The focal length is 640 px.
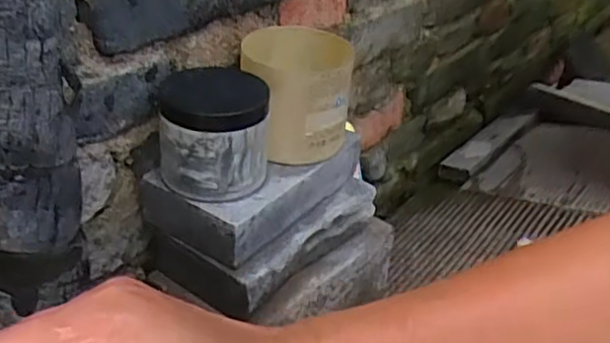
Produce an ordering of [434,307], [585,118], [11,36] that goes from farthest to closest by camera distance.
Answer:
[585,118], [11,36], [434,307]

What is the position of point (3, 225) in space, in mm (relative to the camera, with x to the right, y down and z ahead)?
(-186, 33, 397)

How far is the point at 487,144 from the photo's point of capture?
1095mm

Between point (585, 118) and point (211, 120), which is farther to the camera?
point (585, 118)

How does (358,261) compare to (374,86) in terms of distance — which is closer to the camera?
(358,261)

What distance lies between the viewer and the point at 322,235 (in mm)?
610

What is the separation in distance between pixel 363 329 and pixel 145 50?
35.4 centimetres

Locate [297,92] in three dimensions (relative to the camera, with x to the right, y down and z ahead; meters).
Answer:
(-0.006, -0.068, 0.547)

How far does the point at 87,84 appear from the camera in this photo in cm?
49.7

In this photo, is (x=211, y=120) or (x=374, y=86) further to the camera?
(x=374, y=86)

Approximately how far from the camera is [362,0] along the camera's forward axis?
74.2 cm

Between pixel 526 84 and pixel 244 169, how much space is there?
0.885 metres

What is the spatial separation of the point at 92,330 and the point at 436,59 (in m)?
0.812

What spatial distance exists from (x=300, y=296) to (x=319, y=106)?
0.173 meters

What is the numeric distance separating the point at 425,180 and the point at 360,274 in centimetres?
42.2

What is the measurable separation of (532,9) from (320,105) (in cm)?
77.0

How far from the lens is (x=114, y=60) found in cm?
50.8

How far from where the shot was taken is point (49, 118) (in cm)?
38.4

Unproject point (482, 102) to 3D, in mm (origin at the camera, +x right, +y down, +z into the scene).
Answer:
(313, -121, 1137)

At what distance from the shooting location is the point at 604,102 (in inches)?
45.55

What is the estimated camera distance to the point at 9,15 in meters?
0.343

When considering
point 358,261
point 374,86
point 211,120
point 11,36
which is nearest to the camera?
point 11,36

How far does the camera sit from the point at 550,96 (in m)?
1.224
